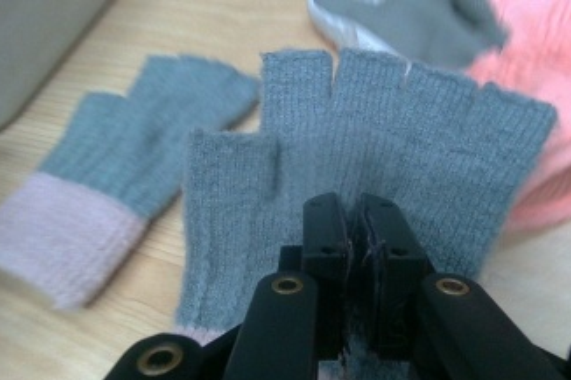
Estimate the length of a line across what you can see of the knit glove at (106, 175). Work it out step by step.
Physical span ≈ 15.3 cm
Opposite edges: (22, 277), (204, 60)
Apparent span = √((204 − 22)² + (277 − 60)²) = 283 px
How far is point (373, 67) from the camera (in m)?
0.100
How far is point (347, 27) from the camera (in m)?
0.202
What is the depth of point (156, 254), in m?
0.187
